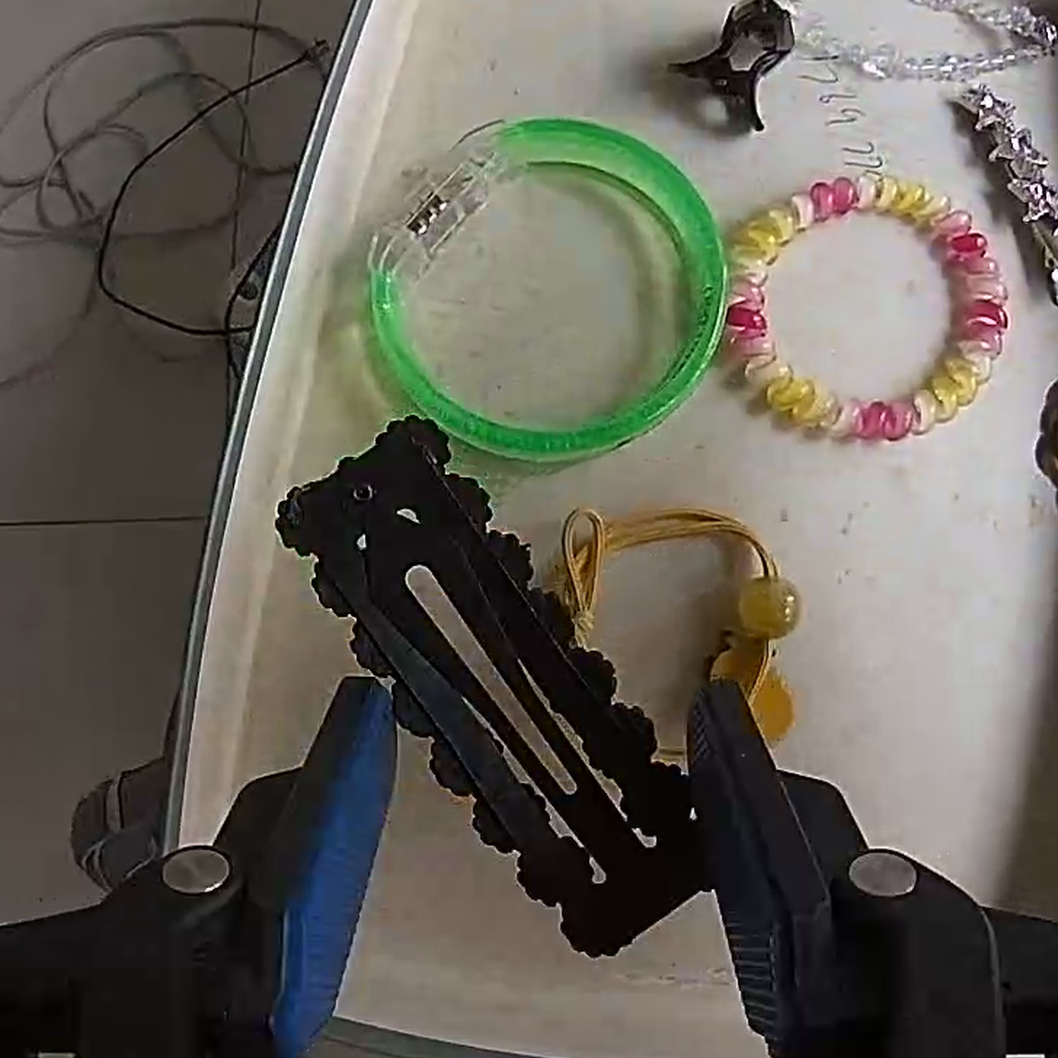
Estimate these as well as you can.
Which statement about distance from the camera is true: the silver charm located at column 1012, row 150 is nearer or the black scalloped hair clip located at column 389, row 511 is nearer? the black scalloped hair clip is nearer
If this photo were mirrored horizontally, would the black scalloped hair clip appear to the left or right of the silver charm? right
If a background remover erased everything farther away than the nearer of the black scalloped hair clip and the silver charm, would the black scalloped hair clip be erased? no
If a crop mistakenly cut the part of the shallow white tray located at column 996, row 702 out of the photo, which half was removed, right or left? right
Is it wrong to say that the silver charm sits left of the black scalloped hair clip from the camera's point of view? yes
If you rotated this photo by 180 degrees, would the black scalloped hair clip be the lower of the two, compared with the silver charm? no
